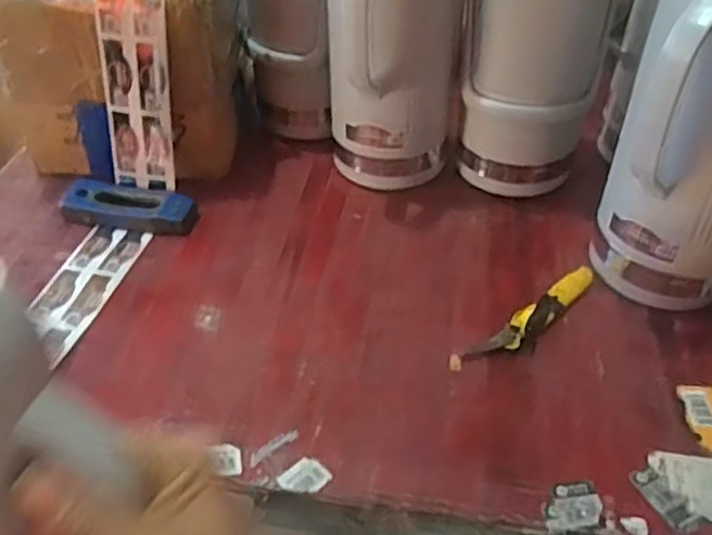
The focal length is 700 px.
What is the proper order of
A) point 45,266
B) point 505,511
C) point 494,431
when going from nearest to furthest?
point 505,511 → point 494,431 → point 45,266

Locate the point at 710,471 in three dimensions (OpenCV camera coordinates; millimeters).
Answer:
(266, 153, 523)

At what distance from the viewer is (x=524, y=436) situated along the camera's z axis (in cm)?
55.0

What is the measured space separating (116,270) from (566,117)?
48.7 centimetres

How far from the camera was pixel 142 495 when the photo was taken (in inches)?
10.89

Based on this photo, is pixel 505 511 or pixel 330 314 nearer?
pixel 505 511

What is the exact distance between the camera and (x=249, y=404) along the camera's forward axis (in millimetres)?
572

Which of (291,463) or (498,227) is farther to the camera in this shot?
(498,227)

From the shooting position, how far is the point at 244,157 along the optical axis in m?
0.83

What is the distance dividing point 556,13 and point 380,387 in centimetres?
39.9

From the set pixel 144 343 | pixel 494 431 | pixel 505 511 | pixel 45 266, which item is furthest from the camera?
pixel 45 266

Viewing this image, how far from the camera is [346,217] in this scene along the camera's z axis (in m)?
0.76

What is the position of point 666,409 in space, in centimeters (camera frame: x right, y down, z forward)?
(25.3, 11.6, 56.6)

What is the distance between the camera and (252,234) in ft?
2.40

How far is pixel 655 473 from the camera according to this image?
52.2 cm

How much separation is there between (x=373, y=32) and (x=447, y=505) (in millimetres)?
415

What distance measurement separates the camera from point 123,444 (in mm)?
279

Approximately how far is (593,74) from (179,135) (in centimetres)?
43.3

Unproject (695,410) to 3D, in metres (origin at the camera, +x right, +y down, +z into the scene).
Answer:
(0.274, 0.116, 0.564)

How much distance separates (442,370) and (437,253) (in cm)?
15.5

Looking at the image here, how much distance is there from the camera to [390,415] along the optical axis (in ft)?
1.84

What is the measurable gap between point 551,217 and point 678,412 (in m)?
0.27

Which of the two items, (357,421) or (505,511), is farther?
(357,421)
